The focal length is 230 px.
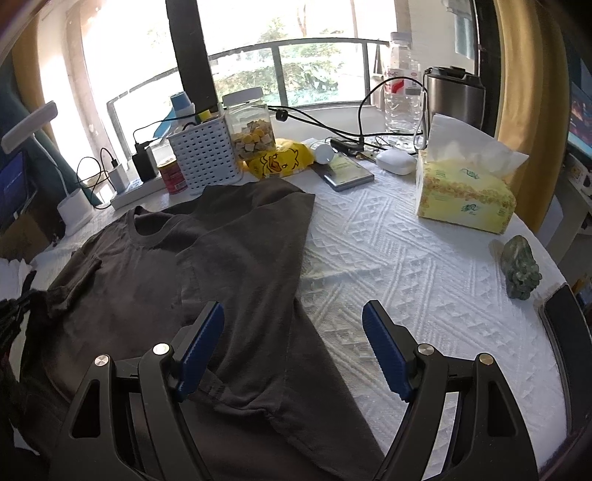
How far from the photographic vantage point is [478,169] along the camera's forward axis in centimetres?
18.3

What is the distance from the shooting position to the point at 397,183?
28.7cm

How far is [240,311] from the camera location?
175mm

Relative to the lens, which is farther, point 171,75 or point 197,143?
point 171,75

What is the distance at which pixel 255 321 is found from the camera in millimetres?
164

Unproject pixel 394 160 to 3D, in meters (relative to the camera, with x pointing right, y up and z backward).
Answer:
(0.144, 0.117, -0.297)

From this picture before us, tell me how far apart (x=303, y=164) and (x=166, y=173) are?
0.246 meters

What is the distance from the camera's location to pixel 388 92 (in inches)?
12.32

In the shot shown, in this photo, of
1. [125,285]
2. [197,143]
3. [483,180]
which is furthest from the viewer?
[197,143]

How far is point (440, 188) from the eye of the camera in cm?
19.2

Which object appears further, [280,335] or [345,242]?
[345,242]

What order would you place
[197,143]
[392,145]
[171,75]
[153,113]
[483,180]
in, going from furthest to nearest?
1. [153,113]
2. [171,75]
3. [392,145]
4. [197,143]
5. [483,180]

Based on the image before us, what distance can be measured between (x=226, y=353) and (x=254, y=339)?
25 millimetres

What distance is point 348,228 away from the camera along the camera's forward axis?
240 millimetres

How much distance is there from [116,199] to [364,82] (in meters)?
2.041

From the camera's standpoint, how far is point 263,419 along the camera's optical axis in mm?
115

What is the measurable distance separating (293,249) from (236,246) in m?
0.060

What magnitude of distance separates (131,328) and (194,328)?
0.167 m

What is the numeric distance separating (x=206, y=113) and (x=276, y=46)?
5.339 feet

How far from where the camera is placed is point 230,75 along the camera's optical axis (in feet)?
4.659

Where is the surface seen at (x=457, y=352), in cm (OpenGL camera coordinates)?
(12.2, -8.4, -12.5)

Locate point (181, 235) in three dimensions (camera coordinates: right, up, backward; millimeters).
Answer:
(-139, 6, -254)

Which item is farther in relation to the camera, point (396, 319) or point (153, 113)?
point (153, 113)
